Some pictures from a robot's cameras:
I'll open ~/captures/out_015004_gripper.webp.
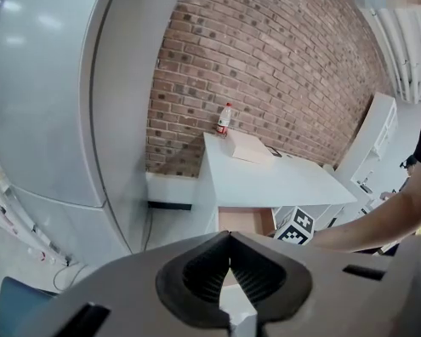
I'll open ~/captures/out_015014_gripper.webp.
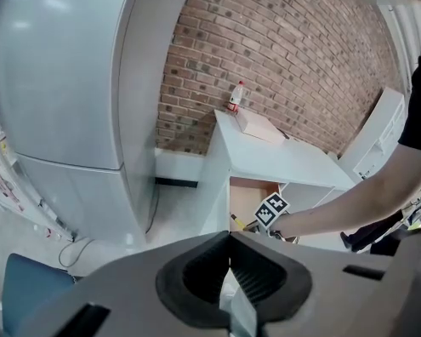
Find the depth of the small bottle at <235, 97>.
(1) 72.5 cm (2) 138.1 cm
1
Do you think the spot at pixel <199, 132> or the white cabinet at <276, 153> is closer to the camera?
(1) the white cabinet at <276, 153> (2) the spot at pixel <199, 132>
1
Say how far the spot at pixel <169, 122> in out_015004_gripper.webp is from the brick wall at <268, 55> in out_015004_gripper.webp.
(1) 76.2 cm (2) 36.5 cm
1
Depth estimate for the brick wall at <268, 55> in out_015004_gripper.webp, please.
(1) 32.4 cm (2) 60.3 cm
2
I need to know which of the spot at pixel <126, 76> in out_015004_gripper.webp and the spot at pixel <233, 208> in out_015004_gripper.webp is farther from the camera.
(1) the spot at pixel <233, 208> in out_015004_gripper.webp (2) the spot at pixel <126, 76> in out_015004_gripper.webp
1
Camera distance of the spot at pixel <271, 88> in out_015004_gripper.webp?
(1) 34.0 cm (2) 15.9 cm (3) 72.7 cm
3
